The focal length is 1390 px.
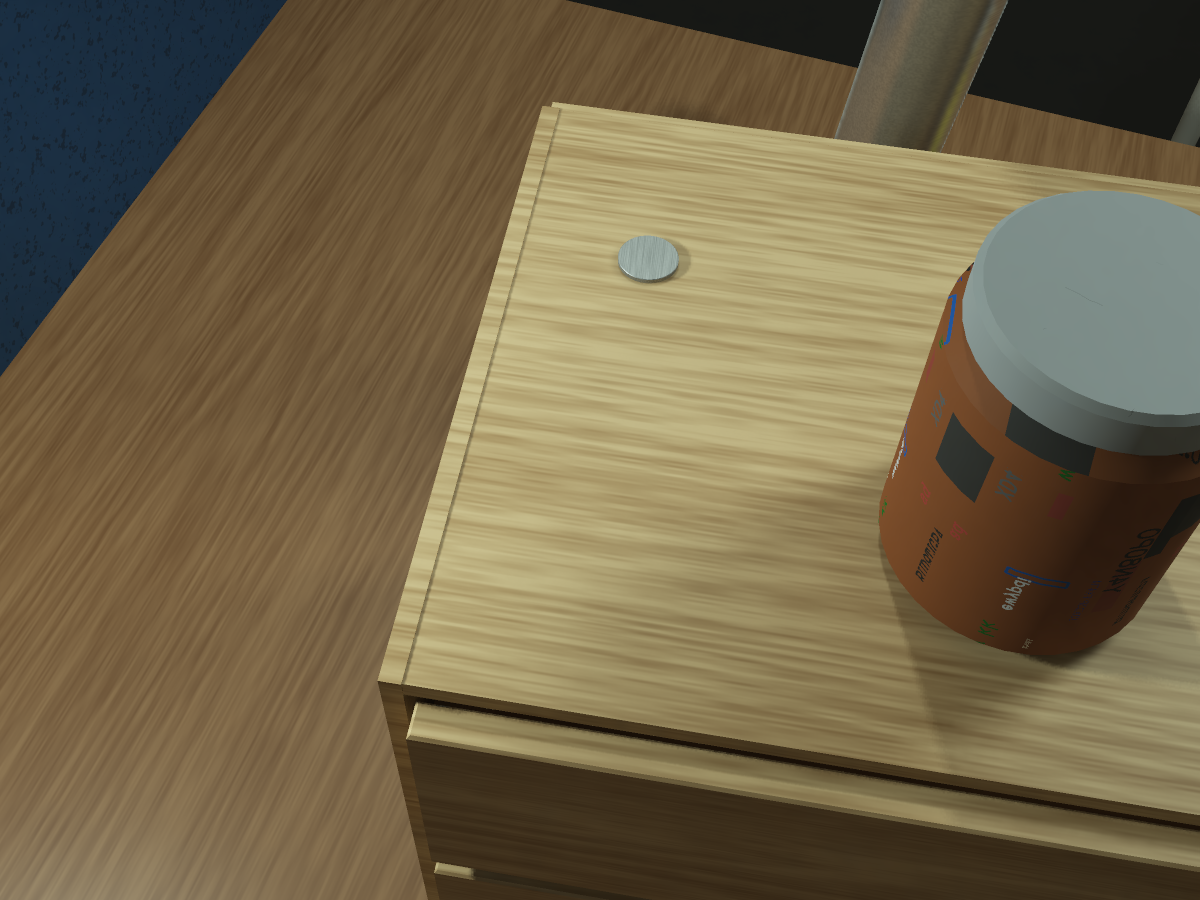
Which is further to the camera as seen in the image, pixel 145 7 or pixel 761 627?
pixel 145 7

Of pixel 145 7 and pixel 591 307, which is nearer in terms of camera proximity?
pixel 591 307

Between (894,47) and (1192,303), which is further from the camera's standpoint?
(894,47)

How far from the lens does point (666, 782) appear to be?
39.0 cm

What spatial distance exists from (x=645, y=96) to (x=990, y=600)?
0.751 meters

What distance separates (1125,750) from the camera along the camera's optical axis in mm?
388

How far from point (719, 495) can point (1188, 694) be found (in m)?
0.147

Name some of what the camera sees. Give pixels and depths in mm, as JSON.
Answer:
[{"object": "coin", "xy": [648, 259], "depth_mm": 490}]

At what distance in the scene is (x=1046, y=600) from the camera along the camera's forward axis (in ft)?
1.228

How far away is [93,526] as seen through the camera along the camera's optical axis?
825 mm

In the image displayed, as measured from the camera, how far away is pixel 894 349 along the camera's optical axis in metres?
0.472

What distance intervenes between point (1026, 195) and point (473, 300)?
48.5 cm

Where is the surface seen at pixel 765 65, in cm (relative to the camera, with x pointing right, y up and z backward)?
(12.9, 30.0, -108.7)

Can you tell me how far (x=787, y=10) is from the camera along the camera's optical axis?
89.36 inches

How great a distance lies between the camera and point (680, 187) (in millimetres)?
515

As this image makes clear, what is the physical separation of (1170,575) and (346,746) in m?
0.465

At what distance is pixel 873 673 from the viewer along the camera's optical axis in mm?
400

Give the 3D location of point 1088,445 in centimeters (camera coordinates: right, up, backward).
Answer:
(11.5, 0.1, -32.8)
